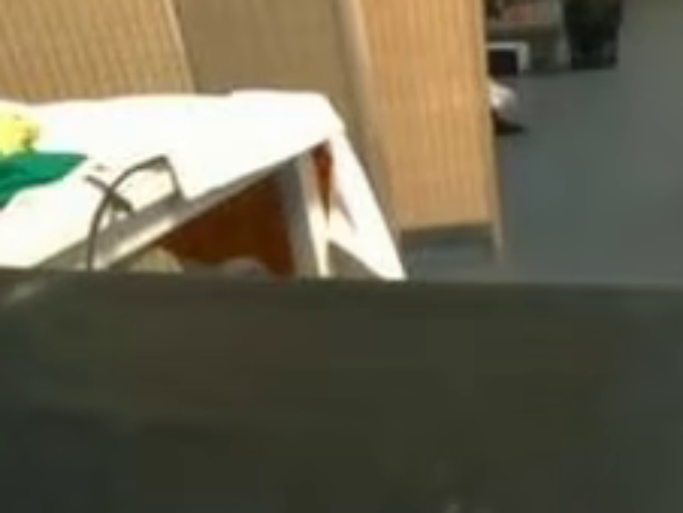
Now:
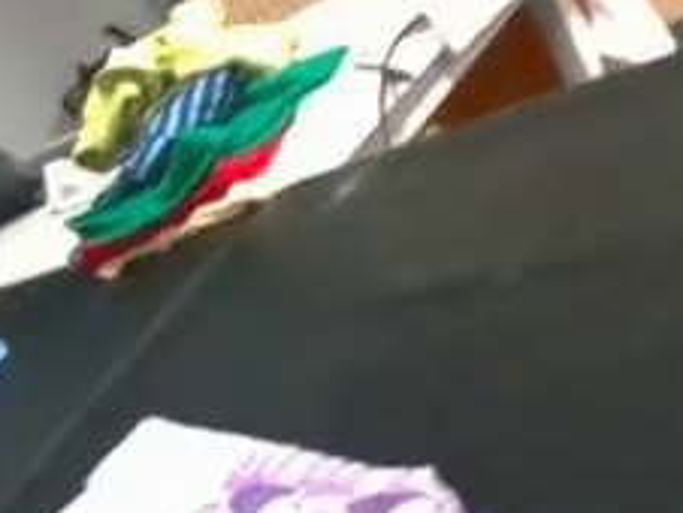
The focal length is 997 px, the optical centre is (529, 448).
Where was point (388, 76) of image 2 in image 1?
[110, 199]
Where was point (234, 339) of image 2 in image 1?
out of view
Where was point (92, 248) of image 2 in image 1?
out of view
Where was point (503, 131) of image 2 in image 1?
[181, 291]
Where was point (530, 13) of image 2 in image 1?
[272, 187]
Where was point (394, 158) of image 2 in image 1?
[78, 278]
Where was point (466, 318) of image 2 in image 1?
[73, 446]
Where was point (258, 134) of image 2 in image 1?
out of view
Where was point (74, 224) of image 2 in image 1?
out of view
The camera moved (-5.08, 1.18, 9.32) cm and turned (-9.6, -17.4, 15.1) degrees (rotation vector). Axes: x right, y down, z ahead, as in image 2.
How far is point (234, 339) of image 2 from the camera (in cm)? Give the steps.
In image 1: out of view, so can't triangulate
Depth by eye ≈ 64.9 cm
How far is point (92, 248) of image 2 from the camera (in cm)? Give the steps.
In image 1: out of view, so can't triangulate
Depth by eye ≈ 93.3 cm
